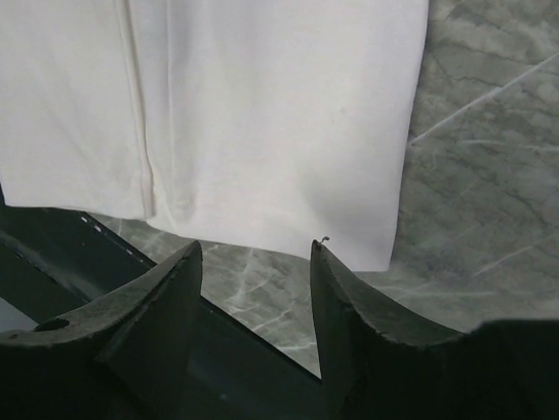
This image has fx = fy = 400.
How much distance separates the camera from the point at [177, 225] (millimetres)? A rough figure will do.
250 mm.
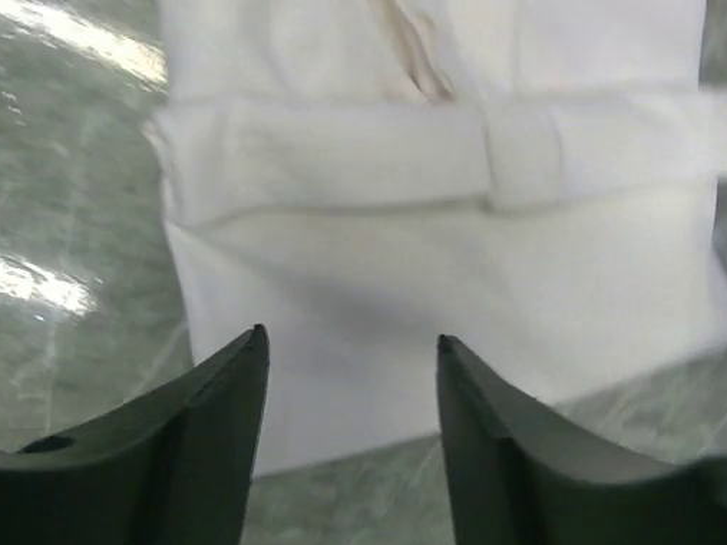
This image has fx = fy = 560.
How much distance separates the camera from the point at [610, 392] (millimetres)? A rough figure will do.
302 mm.
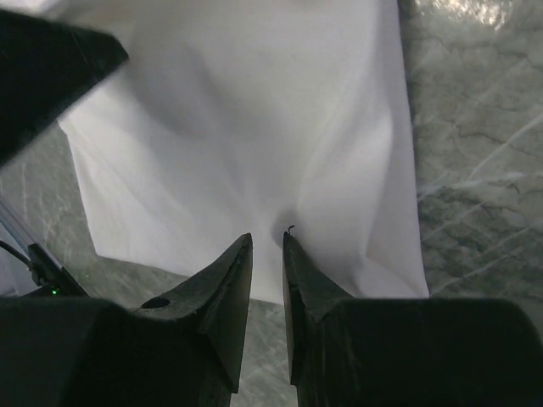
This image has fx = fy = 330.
How much distance separates the camera from the point at [427, 108] (millimetres)? A rough figure will do.
112 mm.
